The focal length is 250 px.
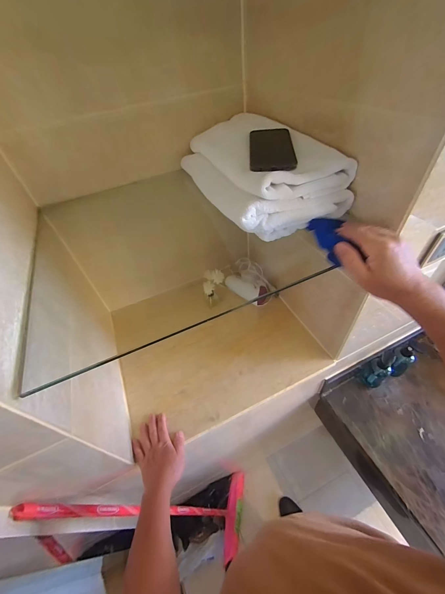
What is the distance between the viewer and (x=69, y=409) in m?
0.409

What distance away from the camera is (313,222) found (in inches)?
17.69

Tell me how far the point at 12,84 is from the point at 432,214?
81.0 centimetres

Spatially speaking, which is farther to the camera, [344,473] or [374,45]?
[344,473]

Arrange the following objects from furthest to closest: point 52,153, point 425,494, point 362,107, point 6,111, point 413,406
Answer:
1. point 413,406
2. point 425,494
3. point 52,153
4. point 6,111
5. point 362,107

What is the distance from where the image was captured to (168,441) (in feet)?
1.952

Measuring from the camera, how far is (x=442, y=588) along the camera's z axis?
7.49 inches

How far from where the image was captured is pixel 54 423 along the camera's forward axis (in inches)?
14.02

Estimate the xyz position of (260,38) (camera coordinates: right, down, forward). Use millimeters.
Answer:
(83, -570, 547)

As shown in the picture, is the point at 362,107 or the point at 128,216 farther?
the point at 128,216

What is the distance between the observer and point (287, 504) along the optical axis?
1175 mm

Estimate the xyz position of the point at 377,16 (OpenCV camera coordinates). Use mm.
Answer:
(202, -365, 323)

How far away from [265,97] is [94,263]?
638 millimetres

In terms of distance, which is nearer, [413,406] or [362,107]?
[362,107]

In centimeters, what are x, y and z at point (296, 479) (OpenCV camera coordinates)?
(39.4, 97.0, 131.5)

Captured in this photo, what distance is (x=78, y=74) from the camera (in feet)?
1.705

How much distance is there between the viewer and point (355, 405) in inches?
33.02

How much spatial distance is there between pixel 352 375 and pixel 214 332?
536mm

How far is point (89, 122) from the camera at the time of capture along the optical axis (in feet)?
1.883

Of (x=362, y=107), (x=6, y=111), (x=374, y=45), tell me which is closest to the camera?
(x=374, y=45)

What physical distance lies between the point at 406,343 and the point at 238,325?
1.806 ft

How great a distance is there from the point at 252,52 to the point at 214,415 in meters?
0.895

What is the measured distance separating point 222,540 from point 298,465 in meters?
0.508
